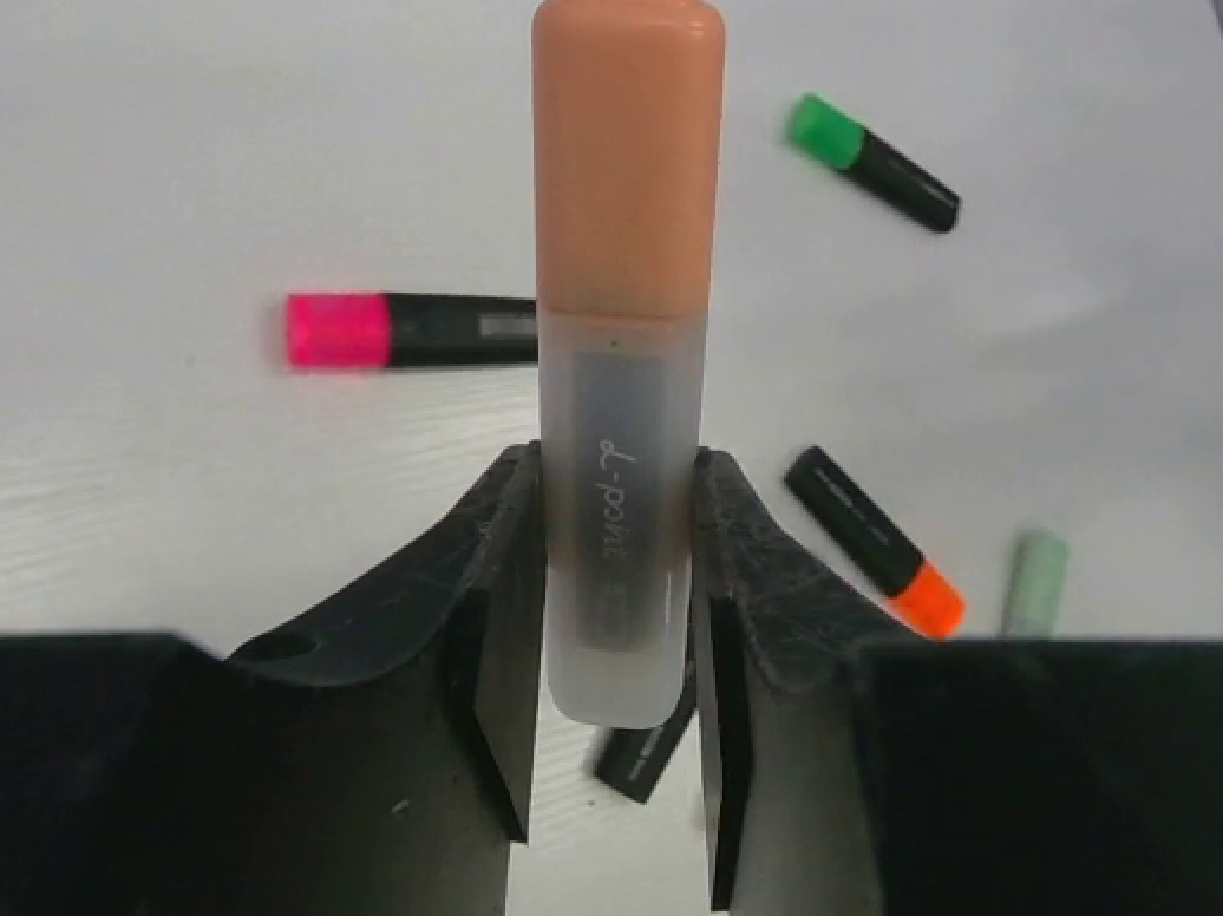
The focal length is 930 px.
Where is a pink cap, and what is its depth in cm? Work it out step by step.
Position in the image: (334, 331)
Edge pixels: (286, 330), (390, 330)
Span in the image = 390 - 286 = 104 px
Physical span ~ 3.4 cm
Depth = focal length * physical span / span in the image = 930 * 3.4 / 104 = 30.4 cm
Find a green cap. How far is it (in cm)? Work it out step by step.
Position in the image: (822, 131)
Edge pixels: (791, 112), (858, 152)
Span in the image = sqrt((858 - 791)**2 + (152 - 112)**2) = 78 px
Physical span ~ 3.8 cm
Depth = focal length * physical span / span in the image = 930 * 3.8 / 78 = 45.3 cm
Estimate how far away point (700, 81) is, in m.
0.11
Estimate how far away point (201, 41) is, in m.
0.33
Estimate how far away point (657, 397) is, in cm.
12.5
